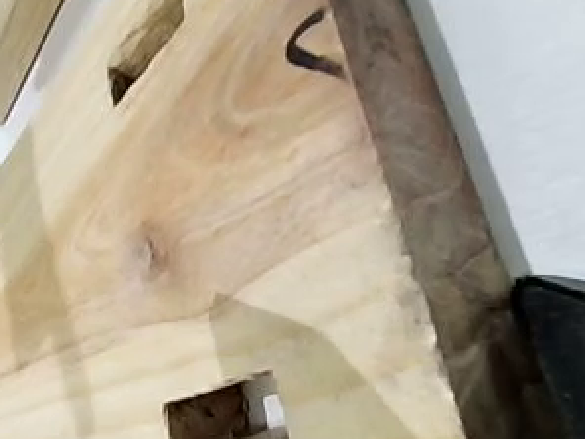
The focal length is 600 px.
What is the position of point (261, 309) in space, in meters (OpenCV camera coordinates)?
(-0.006, 0.016, 0.106)

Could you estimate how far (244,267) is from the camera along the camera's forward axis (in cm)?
11.1

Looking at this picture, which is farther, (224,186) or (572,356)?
(224,186)

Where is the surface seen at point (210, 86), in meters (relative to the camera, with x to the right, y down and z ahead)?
(-0.017, -0.027, 0.124)

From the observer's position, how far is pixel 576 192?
92 mm

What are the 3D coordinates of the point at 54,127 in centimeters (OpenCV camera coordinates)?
(-7.5, -2.9, 18.9)

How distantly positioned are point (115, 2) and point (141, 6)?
1.7 centimetres

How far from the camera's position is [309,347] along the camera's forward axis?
3.83 inches

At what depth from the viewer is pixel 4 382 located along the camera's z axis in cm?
20.4

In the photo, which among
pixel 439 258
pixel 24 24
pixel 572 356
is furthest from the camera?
pixel 24 24

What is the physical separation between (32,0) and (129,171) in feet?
0.423

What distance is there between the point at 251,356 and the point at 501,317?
0.043 metres

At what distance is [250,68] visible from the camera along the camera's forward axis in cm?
11.5

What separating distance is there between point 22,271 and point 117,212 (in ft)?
0.231

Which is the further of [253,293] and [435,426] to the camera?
[253,293]

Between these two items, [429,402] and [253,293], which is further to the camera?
[253,293]

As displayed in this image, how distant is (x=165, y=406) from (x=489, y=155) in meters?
0.083

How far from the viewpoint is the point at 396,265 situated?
0.286 ft

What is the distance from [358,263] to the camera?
0.092 metres

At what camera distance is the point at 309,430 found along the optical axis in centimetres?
9.6

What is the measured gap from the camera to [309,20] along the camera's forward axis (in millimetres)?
105

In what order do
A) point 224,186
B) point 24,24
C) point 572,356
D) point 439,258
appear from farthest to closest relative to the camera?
point 24,24 > point 224,186 > point 439,258 > point 572,356
